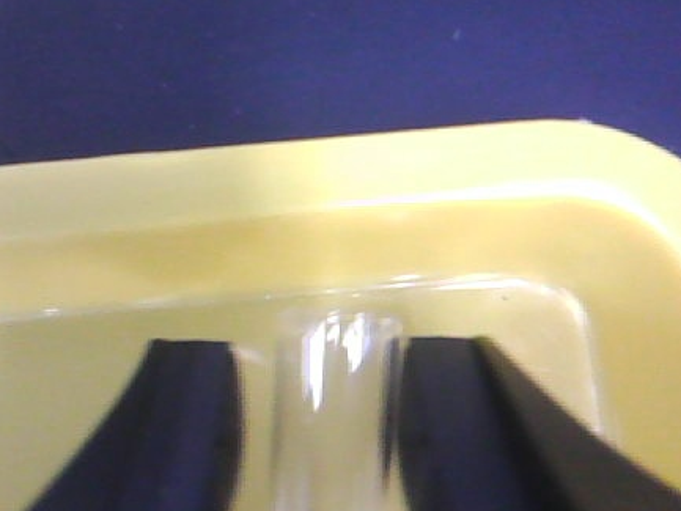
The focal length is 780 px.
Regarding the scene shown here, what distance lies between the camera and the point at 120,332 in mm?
171

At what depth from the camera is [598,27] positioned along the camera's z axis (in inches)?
7.25

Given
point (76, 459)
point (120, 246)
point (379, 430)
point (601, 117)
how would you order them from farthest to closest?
point (601, 117) > point (120, 246) > point (379, 430) > point (76, 459)

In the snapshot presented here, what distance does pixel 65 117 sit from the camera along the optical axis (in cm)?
18.2

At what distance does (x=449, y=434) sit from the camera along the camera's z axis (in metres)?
0.094

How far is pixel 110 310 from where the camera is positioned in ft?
0.564

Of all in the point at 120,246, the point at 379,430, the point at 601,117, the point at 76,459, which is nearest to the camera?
the point at 76,459

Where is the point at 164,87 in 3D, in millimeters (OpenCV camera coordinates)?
(-42, -41, 183)

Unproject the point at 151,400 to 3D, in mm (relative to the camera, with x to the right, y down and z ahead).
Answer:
(-22, 17, 92)

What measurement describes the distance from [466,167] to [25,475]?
0.112 metres

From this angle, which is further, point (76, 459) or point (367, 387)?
point (367, 387)

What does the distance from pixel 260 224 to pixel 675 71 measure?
10.6 centimetres

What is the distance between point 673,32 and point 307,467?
0.429 feet

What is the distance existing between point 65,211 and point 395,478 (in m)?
0.076

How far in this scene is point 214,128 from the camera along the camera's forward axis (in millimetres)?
181

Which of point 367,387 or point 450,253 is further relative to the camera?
point 450,253

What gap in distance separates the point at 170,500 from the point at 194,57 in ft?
0.425

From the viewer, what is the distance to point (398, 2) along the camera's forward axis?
0.186 meters

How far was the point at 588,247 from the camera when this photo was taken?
6.20 inches

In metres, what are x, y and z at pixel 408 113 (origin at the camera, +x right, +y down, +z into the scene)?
(0.016, -0.033, 0.181)

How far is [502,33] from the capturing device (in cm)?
18.4

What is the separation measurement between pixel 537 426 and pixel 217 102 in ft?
0.395

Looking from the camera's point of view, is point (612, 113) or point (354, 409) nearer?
point (354, 409)
